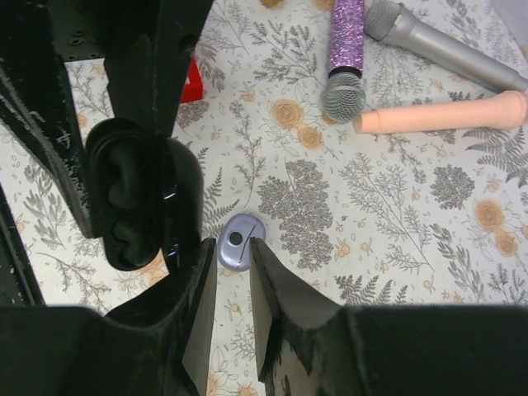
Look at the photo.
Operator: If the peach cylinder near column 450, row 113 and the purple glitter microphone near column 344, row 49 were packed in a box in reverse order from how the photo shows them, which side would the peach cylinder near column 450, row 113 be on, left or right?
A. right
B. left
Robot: B.
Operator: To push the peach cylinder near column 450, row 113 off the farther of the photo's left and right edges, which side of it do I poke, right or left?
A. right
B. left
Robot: A.
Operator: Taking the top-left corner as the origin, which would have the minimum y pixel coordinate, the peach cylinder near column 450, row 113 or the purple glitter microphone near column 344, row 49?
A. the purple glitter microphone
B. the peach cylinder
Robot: A.
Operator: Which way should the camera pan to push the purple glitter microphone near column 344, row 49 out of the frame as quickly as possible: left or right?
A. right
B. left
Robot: B.
